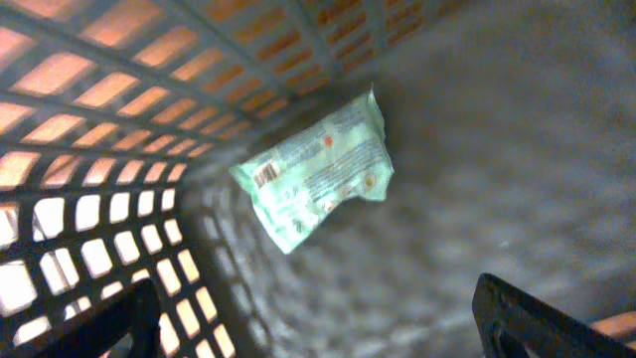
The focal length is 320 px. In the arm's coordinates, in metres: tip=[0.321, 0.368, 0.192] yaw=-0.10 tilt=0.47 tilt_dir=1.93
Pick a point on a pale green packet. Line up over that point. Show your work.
Pale green packet: pixel (328, 165)
Spot straight below the gripper: (364, 214)
Gap right in the picture ≈ -0.023 m
Gap up in the picture ≈ 0.039 m
Picture right, in the arm's axes = (cos(yaw), sin(yaw)) = (cos(-0.10), sin(-0.10)) = (0.995, -0.100)
Picture up, in the arm's axes = (-sin(yaw), cos(yaw)) = (0.100, 0.995)
Move = gap right * picture right + gap up * picture up = -0.023 * (0.995, -0.100) + 0.039 * (0.100, 0.995) = (-0.019, 0.041) m
Target = tip + move = (0.321, 0.368) + (-0.019, 0.041) = (0.302, 0.409) m
Distance to move = sqrt((-0.019)^2 + 0.041^2) = 0.045 m
Already lined up (within 0.02 m)? 0.045 >= 0.02, so no
